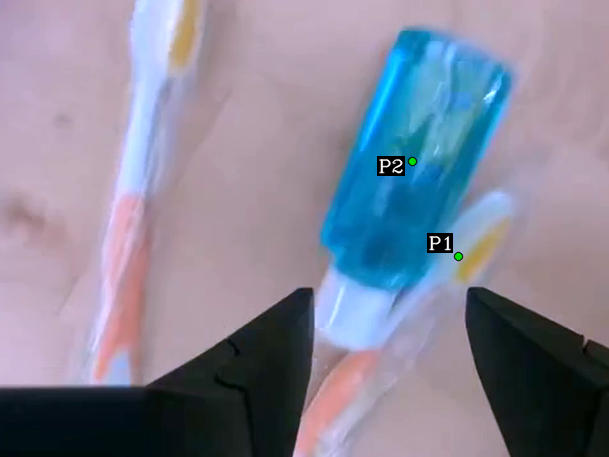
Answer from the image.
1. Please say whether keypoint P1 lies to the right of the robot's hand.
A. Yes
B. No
A. Yes
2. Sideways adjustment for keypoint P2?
Right by 8 mm
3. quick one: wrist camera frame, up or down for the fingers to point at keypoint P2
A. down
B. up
B. up
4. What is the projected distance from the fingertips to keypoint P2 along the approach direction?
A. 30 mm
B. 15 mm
A. 30 mm
